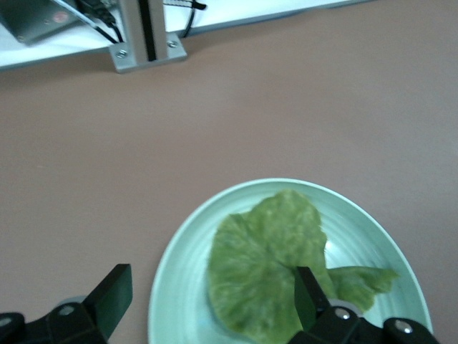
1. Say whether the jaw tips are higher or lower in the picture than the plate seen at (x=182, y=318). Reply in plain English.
The jaw tips are higher in the picture.
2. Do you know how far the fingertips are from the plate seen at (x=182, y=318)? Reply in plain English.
The plate is 56 millimetres away.
